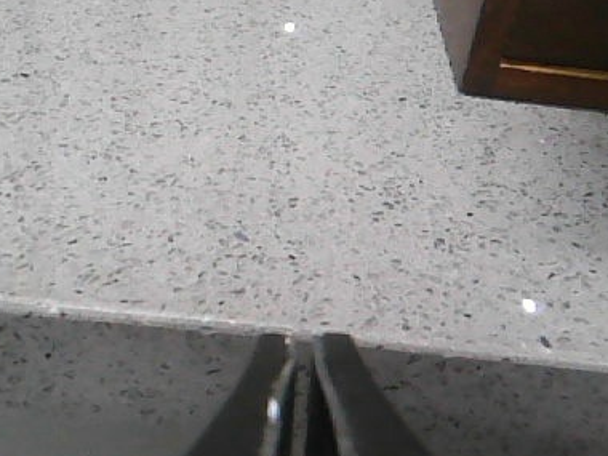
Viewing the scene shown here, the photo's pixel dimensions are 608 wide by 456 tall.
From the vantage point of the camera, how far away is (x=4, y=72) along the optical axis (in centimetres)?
26.1

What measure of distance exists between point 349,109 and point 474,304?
0.094 m

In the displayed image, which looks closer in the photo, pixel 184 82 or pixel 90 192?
pixel 90 192

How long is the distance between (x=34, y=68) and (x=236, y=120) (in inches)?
2.87

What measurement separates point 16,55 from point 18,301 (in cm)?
12.0

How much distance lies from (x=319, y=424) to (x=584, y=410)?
0.401ft

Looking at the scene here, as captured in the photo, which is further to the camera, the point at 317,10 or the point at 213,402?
the point at 317,10

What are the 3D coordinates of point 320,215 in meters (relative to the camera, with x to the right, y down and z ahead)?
(0.005, -0.004, 0.222)

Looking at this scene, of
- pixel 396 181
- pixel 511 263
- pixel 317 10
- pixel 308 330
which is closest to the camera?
pixel 308 330

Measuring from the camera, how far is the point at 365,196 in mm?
231

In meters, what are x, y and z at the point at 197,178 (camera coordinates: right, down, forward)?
(-0.031, -0.014, 0.229)

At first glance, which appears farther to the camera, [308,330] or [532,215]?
[532,215]

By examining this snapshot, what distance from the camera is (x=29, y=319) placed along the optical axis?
18.4 centimetres

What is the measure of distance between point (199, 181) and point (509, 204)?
92 mm

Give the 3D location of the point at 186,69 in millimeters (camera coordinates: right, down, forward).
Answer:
(-42, -56, 277)

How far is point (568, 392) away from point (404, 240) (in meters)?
0.056

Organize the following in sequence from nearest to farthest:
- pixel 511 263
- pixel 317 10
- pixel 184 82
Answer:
pixel 511 263 → pixel 184 82 → pixel 317 10

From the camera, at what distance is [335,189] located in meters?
0.232

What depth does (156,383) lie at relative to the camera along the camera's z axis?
0.638ft

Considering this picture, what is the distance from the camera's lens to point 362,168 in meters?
0.242

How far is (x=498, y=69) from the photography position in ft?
0.907

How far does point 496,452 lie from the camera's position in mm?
202

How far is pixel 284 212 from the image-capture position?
0.221 meters
